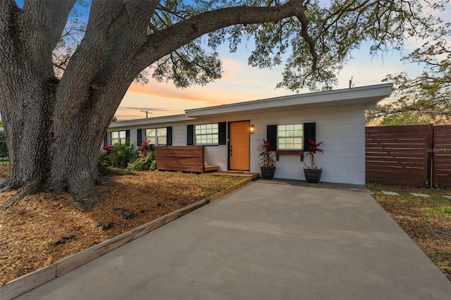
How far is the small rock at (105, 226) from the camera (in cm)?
266.8
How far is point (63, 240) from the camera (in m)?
2.25
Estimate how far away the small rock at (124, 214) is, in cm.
305.5
